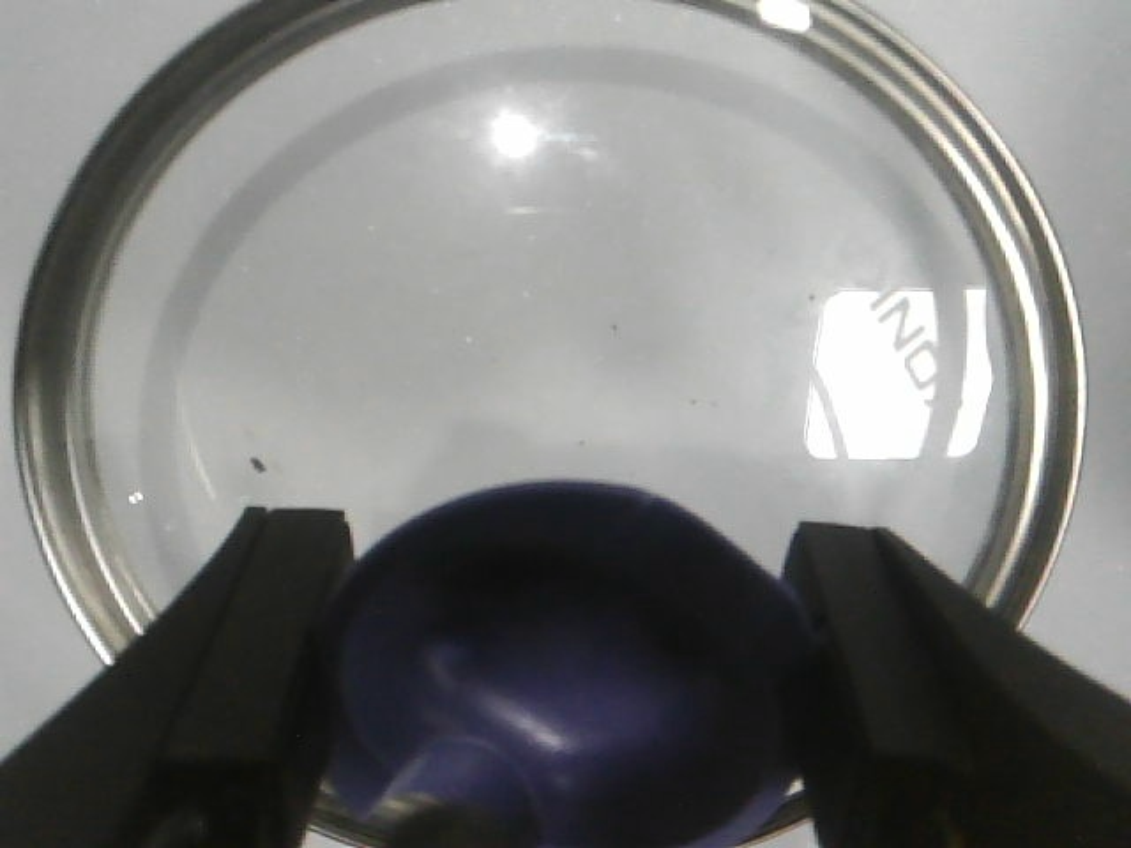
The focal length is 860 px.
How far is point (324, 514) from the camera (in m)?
0.11
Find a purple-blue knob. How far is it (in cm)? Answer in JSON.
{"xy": [559, 658], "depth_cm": 9.4}
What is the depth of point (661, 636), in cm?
9.4
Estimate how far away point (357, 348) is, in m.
0.15
